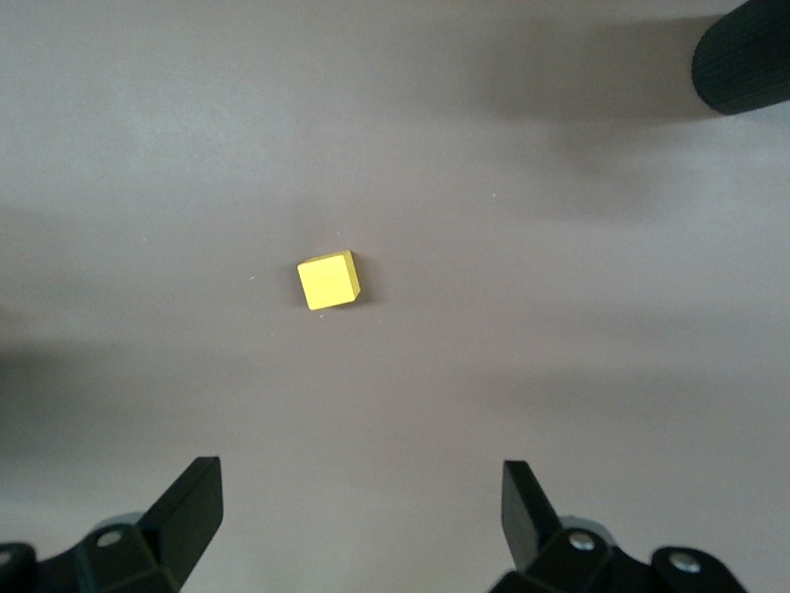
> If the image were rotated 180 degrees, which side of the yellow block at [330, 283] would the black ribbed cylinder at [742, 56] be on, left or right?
left
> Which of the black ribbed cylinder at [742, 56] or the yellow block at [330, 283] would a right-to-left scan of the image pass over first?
the black ribbed cylinder
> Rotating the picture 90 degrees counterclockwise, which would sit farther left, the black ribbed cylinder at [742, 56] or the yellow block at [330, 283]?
the black ribbed cylinder
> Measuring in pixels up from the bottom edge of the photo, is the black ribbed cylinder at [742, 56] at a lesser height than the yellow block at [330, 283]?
no
